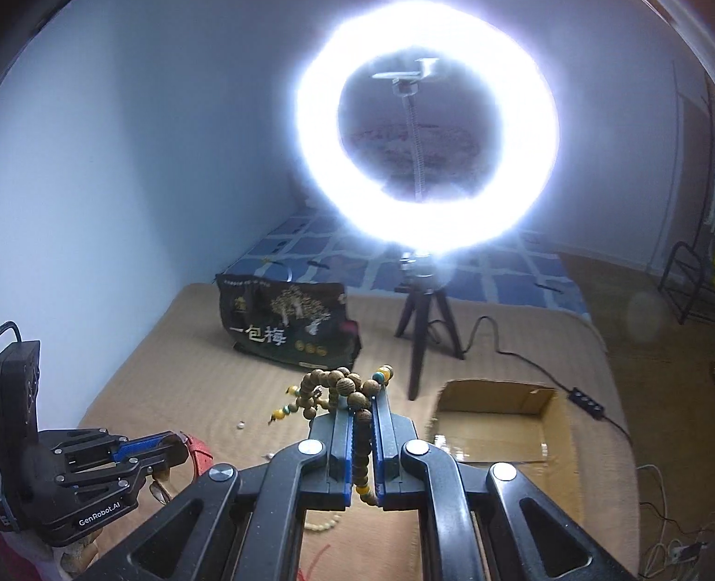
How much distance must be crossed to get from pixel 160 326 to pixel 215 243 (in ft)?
1.011

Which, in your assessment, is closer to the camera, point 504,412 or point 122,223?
point 504,412

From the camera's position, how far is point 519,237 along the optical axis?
2.765 feet

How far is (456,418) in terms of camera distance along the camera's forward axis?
0.335 meters

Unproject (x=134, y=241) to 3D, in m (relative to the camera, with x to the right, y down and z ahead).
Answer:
(-0.502, -0.124, 0.498)

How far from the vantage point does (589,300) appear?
40.61 inches

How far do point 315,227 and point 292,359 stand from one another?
25.18 inches

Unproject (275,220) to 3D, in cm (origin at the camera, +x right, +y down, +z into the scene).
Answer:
(-31.5, -27.7, 105.7)

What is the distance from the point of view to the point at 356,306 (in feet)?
1.876

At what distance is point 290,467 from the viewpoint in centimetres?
6.6

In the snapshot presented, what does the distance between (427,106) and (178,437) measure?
0.349 meters

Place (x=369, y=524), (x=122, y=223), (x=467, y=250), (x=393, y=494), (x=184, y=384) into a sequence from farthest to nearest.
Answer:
(x=467, y=250) → (x=122, y=223) → (x=184, y=384) → (x=369, y=524) → (x=393, y=494)

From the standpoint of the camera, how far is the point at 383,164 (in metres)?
0.289

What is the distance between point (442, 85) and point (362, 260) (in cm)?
54.9

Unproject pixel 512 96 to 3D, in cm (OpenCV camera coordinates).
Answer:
(13.2, -17.2, 17.8)

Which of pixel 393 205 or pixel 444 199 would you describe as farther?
pixel 393 205

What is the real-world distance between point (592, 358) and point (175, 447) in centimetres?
61.3

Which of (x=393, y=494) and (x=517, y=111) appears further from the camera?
(x=517, y=111)

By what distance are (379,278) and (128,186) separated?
0.634 meters

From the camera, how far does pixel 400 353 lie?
45.6cm

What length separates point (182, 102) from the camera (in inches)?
20.57

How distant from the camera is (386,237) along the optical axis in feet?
1.066

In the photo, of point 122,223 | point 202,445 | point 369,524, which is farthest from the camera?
point 122,223
